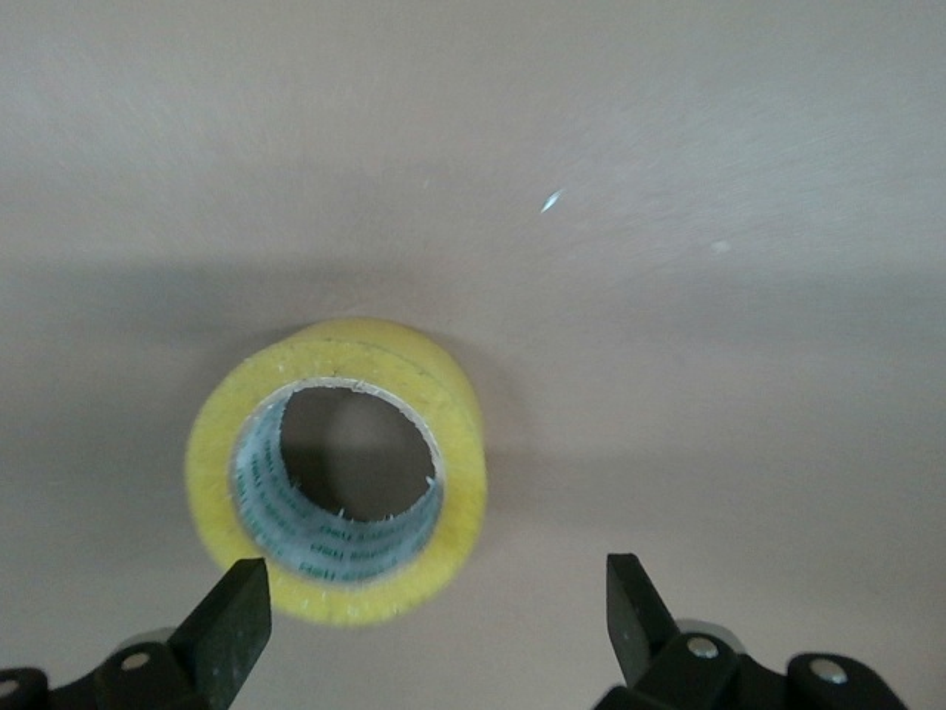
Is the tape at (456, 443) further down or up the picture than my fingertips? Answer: In the picture, the tape at (456, 443) appears further up.
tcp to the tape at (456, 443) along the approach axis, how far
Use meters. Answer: Ignoring sideways offset, the tape at (456, 443) is ahead of the fingertips along the gripper's axis by 0.022 meters.
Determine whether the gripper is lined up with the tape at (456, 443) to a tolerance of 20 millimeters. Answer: Nope.
